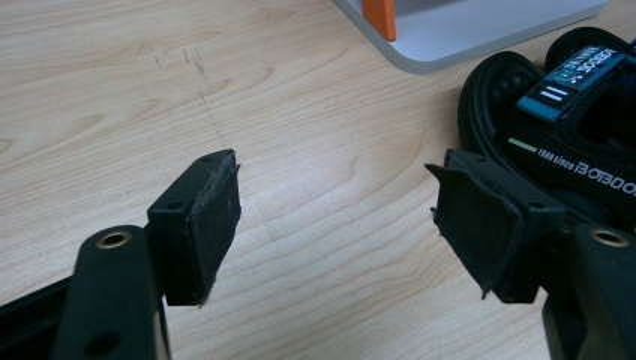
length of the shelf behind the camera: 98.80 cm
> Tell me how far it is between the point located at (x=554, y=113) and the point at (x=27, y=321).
around 20.4 cm
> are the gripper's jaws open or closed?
the jaws are open with nothing between them.
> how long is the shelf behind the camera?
98.80 cm
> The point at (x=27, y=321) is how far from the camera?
around 6.2 cm
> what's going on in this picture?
a black two-jaw gripper is held over a light wood-grain surface, with a black item with printed lettering on the right and part of a grey object with an orange piece at the top.
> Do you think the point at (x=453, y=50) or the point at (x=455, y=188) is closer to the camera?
the point at (x=455, y=188)
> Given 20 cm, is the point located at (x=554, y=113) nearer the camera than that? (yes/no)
yes
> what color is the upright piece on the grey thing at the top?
it's orange.
